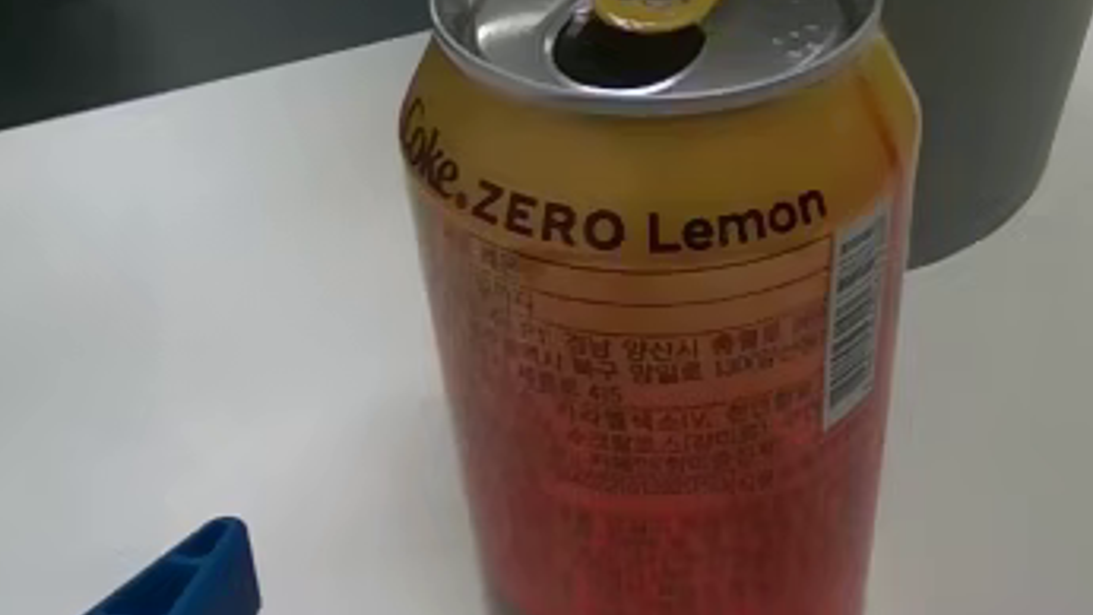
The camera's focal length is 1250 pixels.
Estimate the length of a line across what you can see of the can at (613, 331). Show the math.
Physical span ≈ 6.1 cm
Opposite edges: (442, 361), (901, 281)
Apparent span = √((901 - 442)² + (361 - 281)²) = 466 px
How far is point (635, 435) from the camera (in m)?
0.153
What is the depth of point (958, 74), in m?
0.270
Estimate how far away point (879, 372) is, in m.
0.170
